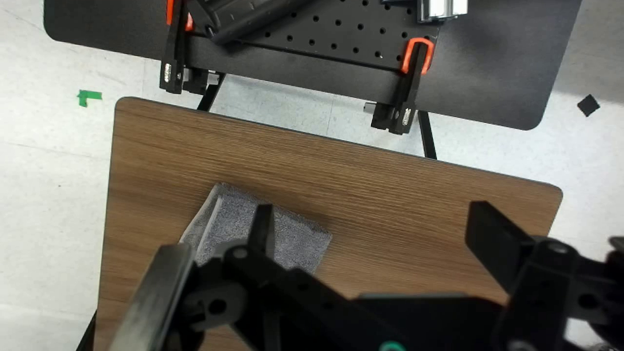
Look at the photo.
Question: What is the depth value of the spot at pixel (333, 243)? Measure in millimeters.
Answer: That's 510 millimeters.

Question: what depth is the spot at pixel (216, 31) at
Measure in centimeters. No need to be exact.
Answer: 40 centimeters.

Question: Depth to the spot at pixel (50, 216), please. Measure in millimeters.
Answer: It's about 1238 millimeters away.

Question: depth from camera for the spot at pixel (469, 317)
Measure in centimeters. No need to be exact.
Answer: Approximately 9 centimeters.

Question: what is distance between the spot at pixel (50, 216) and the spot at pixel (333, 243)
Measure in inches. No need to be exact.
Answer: About 47 inches.

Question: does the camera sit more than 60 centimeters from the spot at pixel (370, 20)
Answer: no

